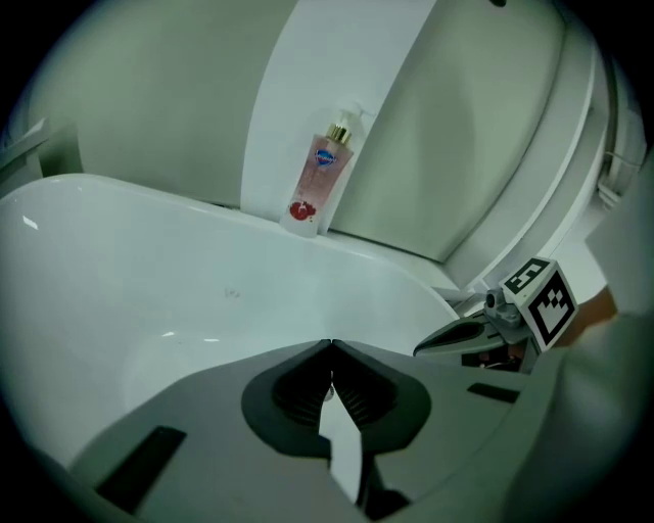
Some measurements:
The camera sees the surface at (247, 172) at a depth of 0.236 m.
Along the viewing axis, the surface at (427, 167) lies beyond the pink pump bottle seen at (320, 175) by 0.186 m.
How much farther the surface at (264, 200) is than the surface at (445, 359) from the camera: 0.151 m.
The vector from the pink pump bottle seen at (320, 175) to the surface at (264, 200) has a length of 0.126 m.
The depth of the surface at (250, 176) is 0.243 m.
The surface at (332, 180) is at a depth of 0.244 m.
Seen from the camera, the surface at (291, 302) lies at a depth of 0.406 m.
